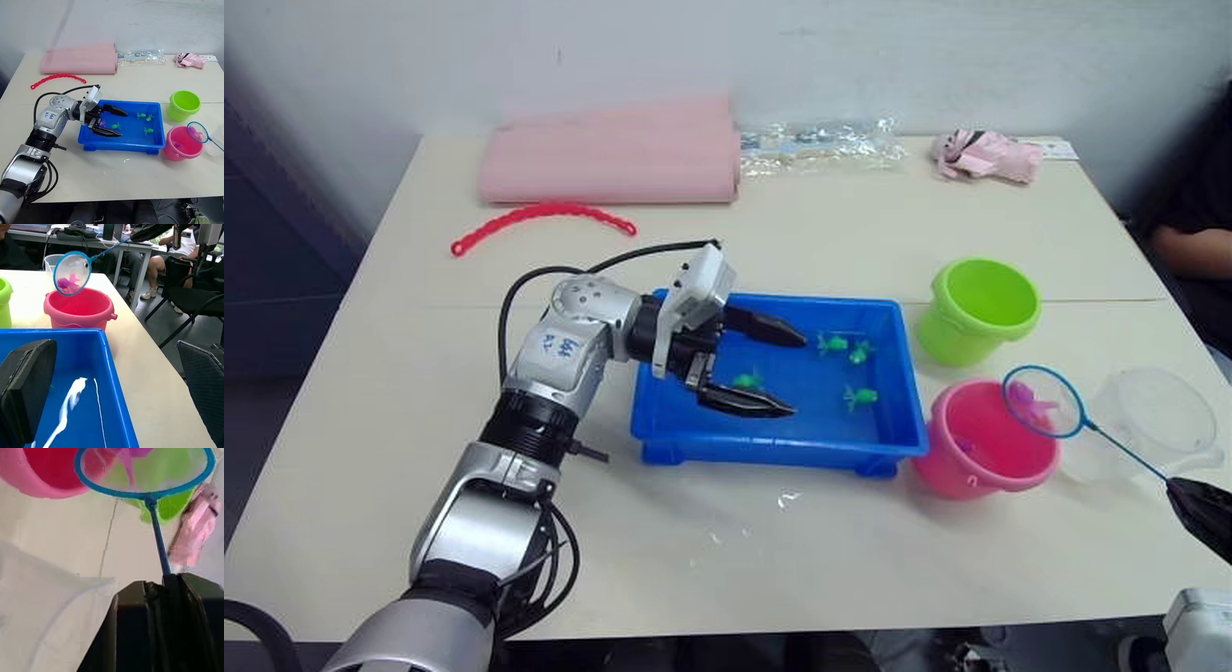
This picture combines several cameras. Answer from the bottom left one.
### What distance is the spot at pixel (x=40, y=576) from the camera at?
25.5 centimetres.

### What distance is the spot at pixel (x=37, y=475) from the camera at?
18.1 centimetres.

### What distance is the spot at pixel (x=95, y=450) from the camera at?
23.6 centimetres.

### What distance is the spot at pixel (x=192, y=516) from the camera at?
66.1 centimetres.

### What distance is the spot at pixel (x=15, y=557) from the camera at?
26.8 centimetres.

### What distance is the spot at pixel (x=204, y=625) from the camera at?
6.6 centimetres.

